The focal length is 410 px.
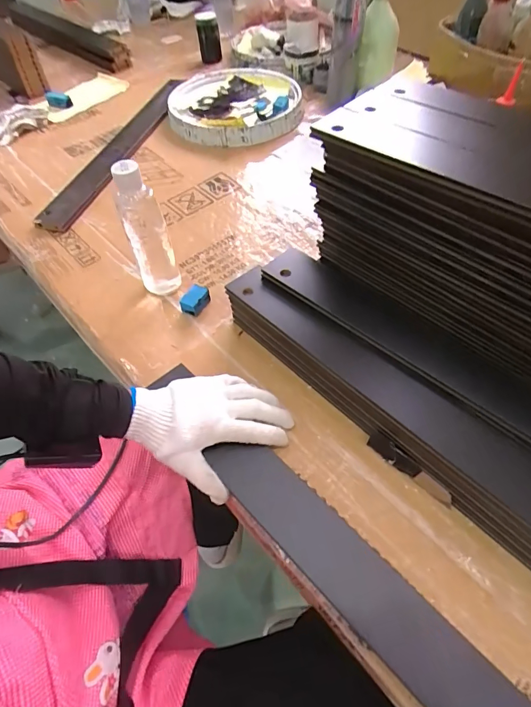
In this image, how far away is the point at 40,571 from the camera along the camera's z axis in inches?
15.24

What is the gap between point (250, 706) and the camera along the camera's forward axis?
411 millimetres

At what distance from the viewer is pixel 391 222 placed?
0.493 metres

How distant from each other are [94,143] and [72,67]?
0.982 ft

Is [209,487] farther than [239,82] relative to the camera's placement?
No

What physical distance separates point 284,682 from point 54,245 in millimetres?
667

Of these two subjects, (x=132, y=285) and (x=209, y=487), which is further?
(x=132, y=285)

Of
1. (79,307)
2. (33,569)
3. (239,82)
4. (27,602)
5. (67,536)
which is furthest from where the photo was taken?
(239,82)

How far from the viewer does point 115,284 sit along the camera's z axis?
0.620 meters

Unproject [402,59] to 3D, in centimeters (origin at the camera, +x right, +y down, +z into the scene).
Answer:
(29.2, -62.6, 86.7)

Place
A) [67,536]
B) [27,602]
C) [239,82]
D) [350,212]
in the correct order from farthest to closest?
[239,82] > [350,212] > [67,536] > [27,602]

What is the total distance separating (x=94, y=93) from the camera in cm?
96.5

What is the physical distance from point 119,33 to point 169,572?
44.19 inches

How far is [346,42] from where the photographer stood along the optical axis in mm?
734

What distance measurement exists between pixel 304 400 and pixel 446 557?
21.5 centimetres

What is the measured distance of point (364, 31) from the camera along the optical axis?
2.442 ft

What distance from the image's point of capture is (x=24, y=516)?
452 millimetres

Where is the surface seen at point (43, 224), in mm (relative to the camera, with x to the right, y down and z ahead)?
(-359, -209, 660)

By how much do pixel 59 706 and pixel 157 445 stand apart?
0.212 m

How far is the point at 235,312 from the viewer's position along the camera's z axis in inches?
21.49

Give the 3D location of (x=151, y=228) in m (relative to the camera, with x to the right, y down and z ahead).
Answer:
(-0.151, -0.166, 0.541)

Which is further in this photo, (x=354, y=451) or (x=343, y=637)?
(x=354, y=451)

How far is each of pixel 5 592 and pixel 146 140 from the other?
0.764 meters
